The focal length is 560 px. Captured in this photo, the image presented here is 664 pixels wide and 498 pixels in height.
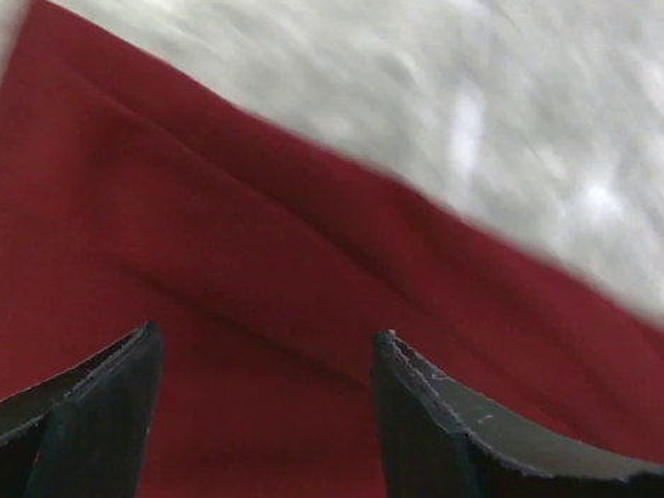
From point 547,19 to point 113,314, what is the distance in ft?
0.611

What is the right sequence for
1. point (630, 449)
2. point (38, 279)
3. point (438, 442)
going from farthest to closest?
point (630, 449)
point (38, 279)
point (438, 442)

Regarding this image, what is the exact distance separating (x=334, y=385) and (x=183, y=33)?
5.13 inches

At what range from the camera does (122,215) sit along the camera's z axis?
0.564ft

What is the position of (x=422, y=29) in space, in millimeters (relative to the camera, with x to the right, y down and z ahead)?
(31, -76, 198)

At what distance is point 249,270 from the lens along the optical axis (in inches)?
7.34

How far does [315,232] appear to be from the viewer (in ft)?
0.629

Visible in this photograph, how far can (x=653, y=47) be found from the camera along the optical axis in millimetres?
227

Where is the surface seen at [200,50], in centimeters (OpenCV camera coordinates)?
(-4.2, -6.4, 17.7)

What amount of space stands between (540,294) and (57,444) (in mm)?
186

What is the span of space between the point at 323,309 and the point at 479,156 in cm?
8.1

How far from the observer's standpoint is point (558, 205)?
8.82 inches

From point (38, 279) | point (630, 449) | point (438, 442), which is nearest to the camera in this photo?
point (438, 442)

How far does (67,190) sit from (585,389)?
0.690 feet

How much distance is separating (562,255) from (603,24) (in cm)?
8.8

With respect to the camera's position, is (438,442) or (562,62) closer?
(438,442)

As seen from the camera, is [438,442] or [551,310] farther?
[551,310]

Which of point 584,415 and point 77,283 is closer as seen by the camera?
point 77,283

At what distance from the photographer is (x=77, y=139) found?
0.166 metres

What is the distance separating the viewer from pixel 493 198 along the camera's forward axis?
0.215 meters

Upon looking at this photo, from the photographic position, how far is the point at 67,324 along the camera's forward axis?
0.560ft

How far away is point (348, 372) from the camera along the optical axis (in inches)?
7.95

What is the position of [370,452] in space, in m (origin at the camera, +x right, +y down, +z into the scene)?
(0.014, 0.077, 0.208)
